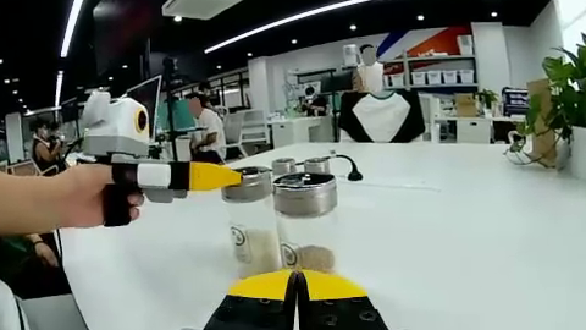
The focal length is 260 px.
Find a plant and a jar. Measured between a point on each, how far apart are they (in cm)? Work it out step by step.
Plant: pixel (487, 97), depth ≈ 234.7 cm
Jar: pixel (305, 197), depth ≈ 19.6 cm
Gap across the image ≈ 234.0 cm
Depth gap = 234.7 - 19.6 = 215.1 cm
Straight-line distance = √(gap across the image² + depth gap²) = √(234.0² + 215.1²) = 317.8 cm
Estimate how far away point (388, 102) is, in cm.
133.0
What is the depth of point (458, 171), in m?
0.572
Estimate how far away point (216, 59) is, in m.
5.258
